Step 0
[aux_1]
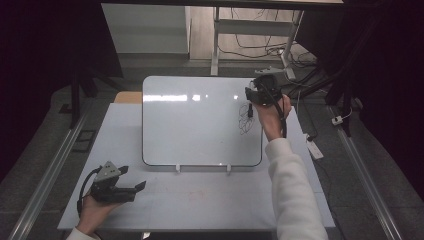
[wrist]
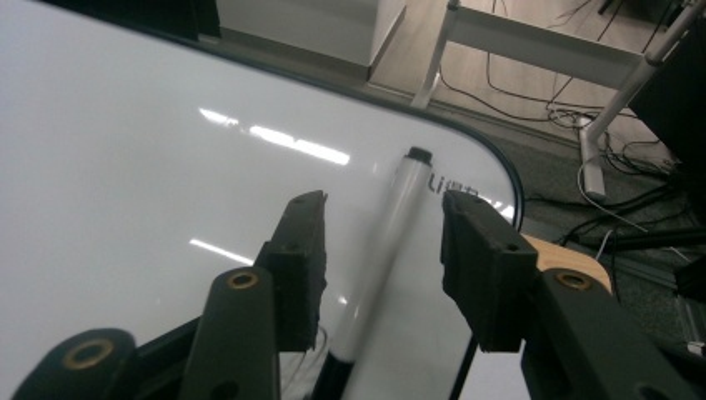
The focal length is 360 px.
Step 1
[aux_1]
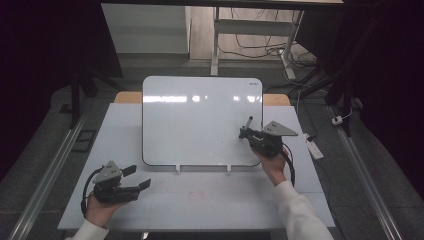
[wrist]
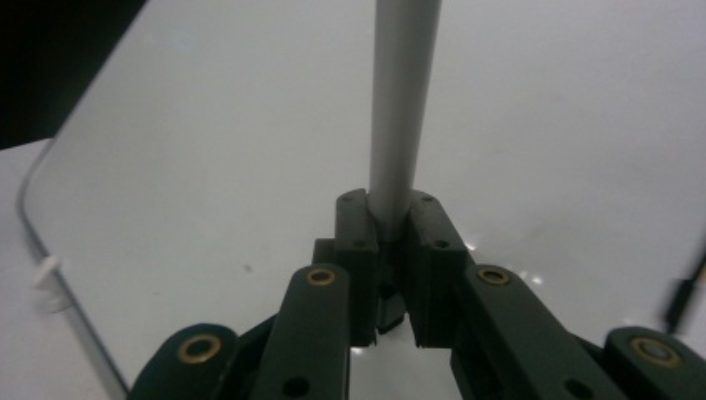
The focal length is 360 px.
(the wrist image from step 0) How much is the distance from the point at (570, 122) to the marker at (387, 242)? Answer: Roughly 6.6 ft.
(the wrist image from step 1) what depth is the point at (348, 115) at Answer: Estimated at 0.6 ft.
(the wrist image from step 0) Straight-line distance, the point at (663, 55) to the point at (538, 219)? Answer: Around 2.5 ft, point to point.
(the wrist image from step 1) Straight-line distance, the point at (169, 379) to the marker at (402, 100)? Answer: That's roughly 0.2 ft.
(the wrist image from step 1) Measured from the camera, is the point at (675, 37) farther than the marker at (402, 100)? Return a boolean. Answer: True
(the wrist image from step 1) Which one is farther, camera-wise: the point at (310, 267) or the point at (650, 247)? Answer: That's the point at (650, 247).
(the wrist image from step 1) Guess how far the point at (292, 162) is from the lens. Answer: About 0.6 ft.
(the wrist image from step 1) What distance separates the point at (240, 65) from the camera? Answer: It's roughly 0.7 ft from the lens.
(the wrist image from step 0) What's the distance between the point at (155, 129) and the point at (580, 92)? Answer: approx 7.4 ft
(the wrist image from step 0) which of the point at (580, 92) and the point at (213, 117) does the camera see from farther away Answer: The point at (580, 92) is deeper.
